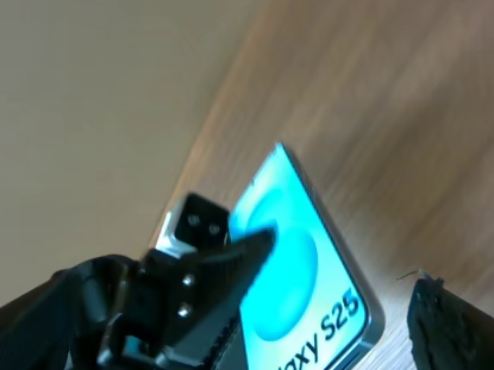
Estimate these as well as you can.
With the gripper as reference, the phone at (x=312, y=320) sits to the right.
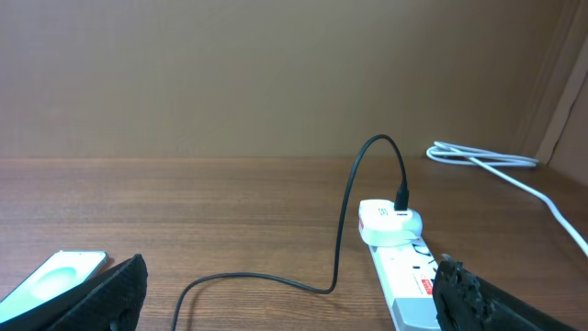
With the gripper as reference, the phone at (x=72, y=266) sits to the left.
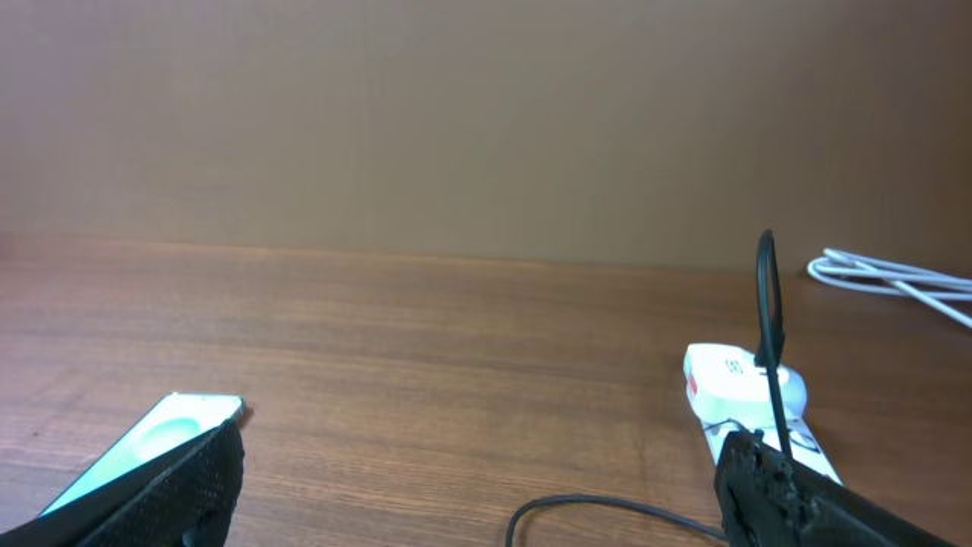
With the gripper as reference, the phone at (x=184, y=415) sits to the left.
